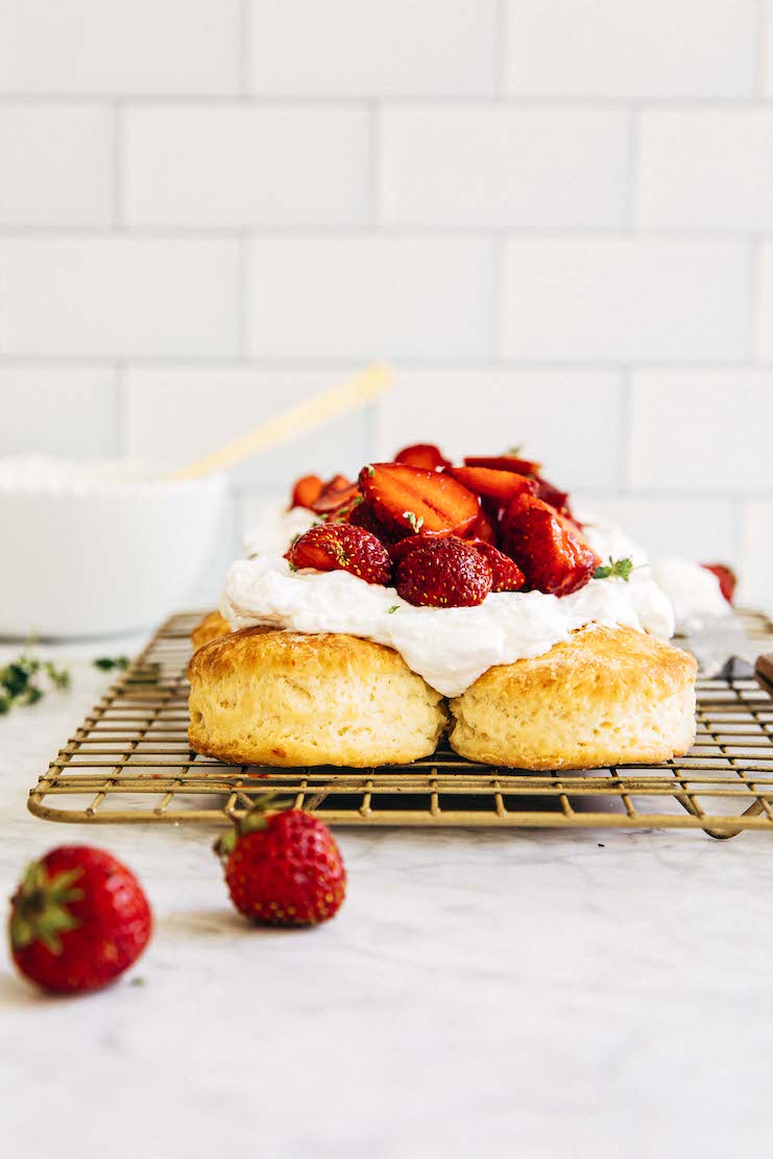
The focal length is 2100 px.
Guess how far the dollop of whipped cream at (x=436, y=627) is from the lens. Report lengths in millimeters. 544 mm.
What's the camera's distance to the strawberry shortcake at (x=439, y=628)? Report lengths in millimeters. 544 mm.
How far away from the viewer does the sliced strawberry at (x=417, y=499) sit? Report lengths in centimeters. 58.8 cm.
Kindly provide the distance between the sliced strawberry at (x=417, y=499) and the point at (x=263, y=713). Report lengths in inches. 3.2 in.
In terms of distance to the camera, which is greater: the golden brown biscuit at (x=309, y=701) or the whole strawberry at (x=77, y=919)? The golden brown biscuit.
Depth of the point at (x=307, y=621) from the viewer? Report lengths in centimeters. 55.5 cm.
